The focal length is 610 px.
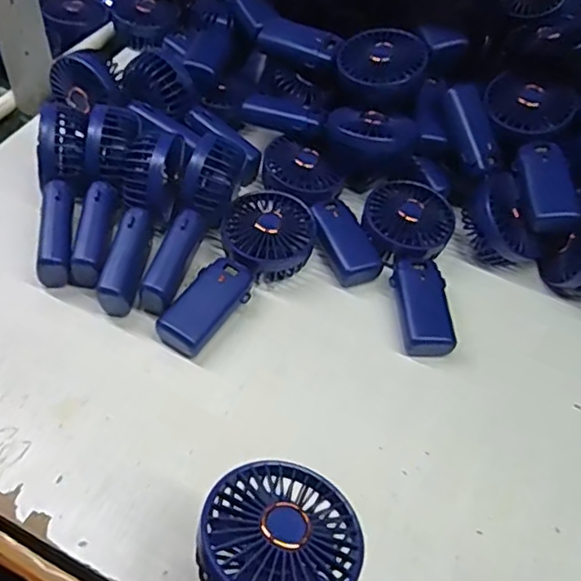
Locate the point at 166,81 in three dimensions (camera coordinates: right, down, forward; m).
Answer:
(-0.132, -0.222, 0.649)

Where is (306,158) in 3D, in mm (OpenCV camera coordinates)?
(16, -136, 635)

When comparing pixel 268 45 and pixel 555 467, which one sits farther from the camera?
pixel 268 45

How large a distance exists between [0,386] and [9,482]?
3.20 inches

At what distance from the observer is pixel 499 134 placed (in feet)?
2.060

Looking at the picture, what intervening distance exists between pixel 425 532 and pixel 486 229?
0.292 meters

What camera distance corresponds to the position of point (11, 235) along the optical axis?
1.853 feet

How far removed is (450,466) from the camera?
1.576 feet

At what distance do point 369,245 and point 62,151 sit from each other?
1.003 ft

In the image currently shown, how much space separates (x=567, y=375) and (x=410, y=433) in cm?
16.8

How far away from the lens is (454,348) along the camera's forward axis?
53.8 cm

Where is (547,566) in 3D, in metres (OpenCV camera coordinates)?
(0.183, 0.197, 0.439)

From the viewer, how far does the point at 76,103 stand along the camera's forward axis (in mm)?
657

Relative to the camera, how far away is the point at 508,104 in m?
0.634

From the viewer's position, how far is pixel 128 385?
492 millimetres

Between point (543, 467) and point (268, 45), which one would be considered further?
point (268, 45)

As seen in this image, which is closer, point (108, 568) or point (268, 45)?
point (108, 568)

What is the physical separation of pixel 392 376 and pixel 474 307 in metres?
0.123

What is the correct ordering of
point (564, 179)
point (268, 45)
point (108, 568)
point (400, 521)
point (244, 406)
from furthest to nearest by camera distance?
point (268, 45) → point (564, 179) → point (244, 406) → point (400, 521) → point (108, 568)

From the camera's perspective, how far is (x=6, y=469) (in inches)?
17.15

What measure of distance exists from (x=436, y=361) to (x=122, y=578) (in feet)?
1.008

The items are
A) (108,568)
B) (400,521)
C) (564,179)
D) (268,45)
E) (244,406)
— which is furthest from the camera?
(268,45)

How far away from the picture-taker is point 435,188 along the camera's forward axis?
634 millimetres
